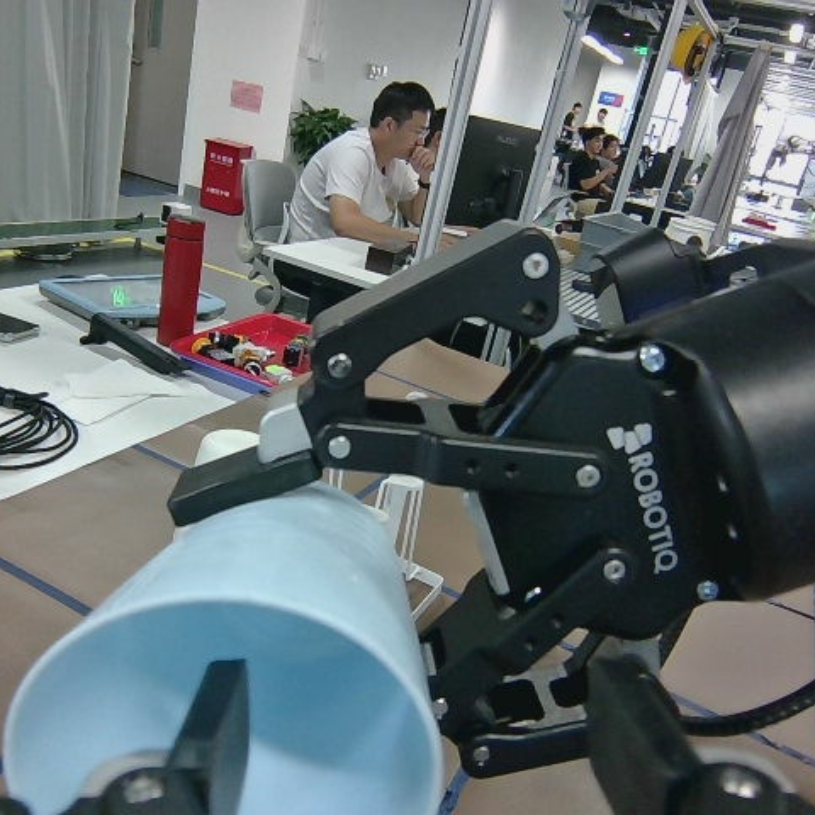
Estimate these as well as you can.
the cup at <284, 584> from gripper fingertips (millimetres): 44
